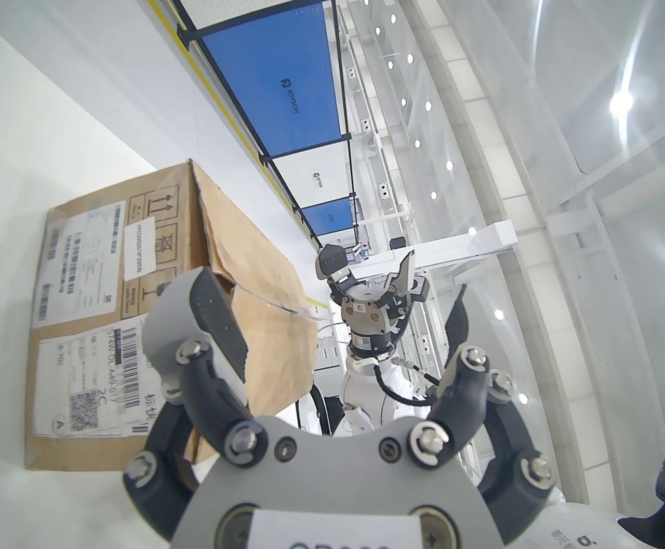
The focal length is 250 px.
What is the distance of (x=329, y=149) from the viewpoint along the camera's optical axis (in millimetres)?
3011

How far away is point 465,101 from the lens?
4.961m

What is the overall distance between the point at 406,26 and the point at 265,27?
19.739 ft

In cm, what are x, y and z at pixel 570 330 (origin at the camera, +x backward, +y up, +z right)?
(-445.7, -105.3, 439.2)

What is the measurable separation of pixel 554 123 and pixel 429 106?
2.799 m

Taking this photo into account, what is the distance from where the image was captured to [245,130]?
8.340 ft

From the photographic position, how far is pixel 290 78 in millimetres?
2110

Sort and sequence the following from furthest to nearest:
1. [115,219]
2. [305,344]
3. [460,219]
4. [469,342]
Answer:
[460,219]
[305,344]
[115,219]
[469,342]

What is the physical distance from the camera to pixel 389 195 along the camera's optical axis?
247.38 inches

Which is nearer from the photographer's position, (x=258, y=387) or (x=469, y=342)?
(x=469, y=342)

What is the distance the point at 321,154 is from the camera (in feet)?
10.013

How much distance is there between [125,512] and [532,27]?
6.348m

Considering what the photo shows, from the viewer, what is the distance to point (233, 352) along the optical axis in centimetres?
9.6

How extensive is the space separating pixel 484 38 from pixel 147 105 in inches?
244.17

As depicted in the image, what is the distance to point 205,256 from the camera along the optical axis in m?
0.205

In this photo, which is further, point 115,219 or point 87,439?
point 115,219

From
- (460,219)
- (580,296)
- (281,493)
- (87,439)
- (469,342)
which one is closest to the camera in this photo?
(281,493)

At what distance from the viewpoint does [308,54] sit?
6.403ft

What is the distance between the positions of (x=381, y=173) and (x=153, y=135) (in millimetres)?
5732

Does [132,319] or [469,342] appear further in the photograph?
[132,319]

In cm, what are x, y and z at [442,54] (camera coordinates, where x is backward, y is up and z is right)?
(-494.8, 465.2, 220.1)

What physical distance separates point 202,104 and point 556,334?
6.265 meters

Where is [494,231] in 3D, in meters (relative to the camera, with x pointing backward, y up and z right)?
(-4.878, 0.874, 3.115)
